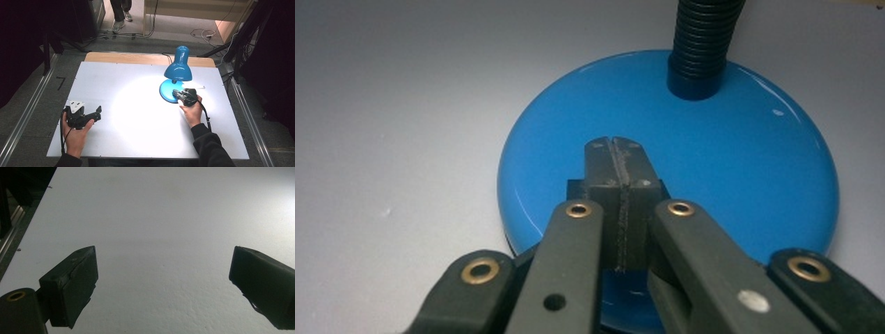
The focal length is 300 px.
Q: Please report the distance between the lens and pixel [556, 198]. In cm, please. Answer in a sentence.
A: Judging by eye, pixel [556, 198] is 11.6 cm from the camera.
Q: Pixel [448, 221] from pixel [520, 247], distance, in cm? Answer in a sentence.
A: From pixel [448, 221] to pixel [520, 247] it is 5.3 cm.
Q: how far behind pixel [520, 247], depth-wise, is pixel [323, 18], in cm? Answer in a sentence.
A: Along the viewing axis, pixel [323, 18] lies beyond pixel [520, 247] by 17.2 cm.
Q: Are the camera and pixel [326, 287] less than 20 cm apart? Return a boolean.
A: true
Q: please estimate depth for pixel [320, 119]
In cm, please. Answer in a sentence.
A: Pixel [320, 119] is at a depth of 20.1 cm.
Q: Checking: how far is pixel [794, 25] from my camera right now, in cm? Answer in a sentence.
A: Looking through the camera, pixel [794, 25] is about 19.6 cm away.
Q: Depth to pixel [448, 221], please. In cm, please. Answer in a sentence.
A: Measured from the camera, pixel [448, 221] is 14.5 cm away.
